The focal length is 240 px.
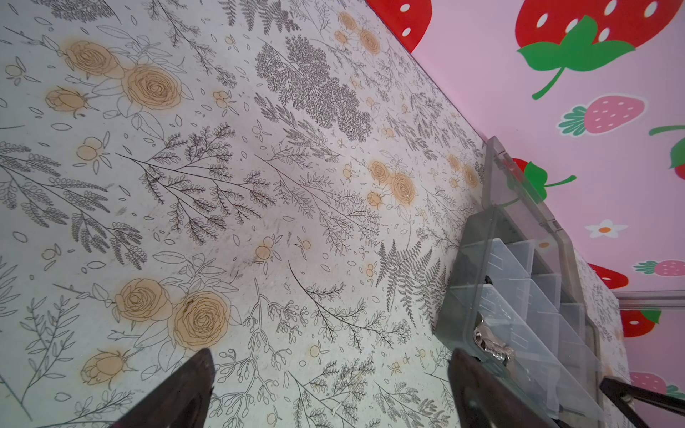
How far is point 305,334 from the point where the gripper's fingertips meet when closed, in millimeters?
130

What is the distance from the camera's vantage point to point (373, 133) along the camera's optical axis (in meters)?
0.322

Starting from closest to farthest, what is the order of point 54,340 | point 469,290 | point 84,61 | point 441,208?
point 54,340 → point 84,61 → point 469,290 → point 441,208

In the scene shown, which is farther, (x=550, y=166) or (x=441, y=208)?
(x=550, y=166)

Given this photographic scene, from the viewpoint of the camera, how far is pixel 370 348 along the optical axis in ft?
0.797

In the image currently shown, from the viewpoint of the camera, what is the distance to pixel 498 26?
0.372m

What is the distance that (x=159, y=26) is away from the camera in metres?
0.216

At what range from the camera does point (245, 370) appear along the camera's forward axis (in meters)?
0.186

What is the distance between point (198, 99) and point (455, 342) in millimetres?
346

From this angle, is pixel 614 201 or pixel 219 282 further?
pixel 614 201

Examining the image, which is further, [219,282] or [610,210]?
[610,210]

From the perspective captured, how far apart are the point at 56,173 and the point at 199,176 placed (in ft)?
0.276

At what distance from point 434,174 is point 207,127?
1.004ft

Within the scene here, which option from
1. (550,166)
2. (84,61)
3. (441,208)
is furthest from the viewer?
(550,166)

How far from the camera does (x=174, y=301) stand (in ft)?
0.573

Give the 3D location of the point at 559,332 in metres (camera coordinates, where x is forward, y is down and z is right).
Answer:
(0.353, 0.148, 0.334)

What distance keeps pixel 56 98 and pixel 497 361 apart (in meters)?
0.441

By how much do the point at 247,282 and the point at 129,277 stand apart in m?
0.078

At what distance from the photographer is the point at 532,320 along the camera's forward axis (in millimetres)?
346

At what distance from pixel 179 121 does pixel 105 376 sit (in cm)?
18.0

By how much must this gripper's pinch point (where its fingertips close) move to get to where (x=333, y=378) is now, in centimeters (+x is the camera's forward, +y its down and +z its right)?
(12.3, 8.0, 0.1)

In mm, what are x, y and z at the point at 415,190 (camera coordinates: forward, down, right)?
(335, -44, 115)

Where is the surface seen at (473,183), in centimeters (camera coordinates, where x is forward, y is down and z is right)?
(41.5, -6.7, 24.3)

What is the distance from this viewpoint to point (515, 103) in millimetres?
436

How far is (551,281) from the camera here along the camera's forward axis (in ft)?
1.180

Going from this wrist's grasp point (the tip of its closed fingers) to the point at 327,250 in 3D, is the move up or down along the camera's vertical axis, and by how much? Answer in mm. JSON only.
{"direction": "up", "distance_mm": 26}

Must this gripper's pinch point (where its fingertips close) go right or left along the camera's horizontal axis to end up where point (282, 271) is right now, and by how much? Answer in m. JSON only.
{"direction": "left", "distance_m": 0.046}
